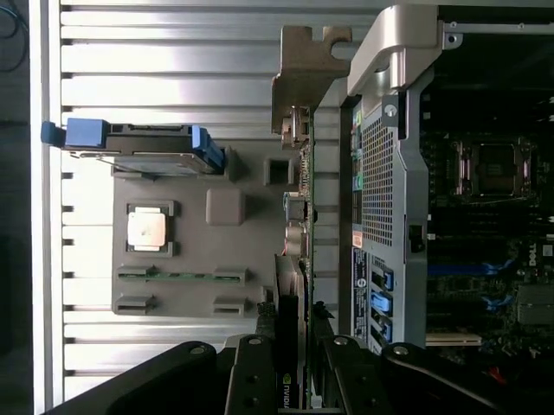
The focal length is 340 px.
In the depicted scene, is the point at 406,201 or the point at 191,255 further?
the point at 191,255

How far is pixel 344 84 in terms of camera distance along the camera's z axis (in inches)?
15.38

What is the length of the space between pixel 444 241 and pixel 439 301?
2.79 inches

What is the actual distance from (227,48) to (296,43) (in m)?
0.336

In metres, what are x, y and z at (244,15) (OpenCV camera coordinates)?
(-0.038, -0.235, 0.404)

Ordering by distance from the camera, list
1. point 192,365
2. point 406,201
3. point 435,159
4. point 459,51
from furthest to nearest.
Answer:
point 435,159, point 459,51, point 406,201, point 192,365

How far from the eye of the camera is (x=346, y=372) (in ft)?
0.285

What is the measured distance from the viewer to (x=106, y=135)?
25.3 centimetres

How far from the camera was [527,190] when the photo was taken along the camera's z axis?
15.42 inches

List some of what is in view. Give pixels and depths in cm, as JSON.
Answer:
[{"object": "silver end bracket", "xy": [306, 69], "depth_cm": 10.8}]

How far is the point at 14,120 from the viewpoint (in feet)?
4.178

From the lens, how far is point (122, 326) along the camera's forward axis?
16.22 inches

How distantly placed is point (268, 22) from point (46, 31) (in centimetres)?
26.8

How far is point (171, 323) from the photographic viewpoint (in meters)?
0.411

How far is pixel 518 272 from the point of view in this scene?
0.397 m

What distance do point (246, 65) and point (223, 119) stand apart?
0.232ft

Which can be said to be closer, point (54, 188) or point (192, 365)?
point (192, 365)

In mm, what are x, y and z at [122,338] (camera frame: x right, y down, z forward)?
(-187, 155, 412)
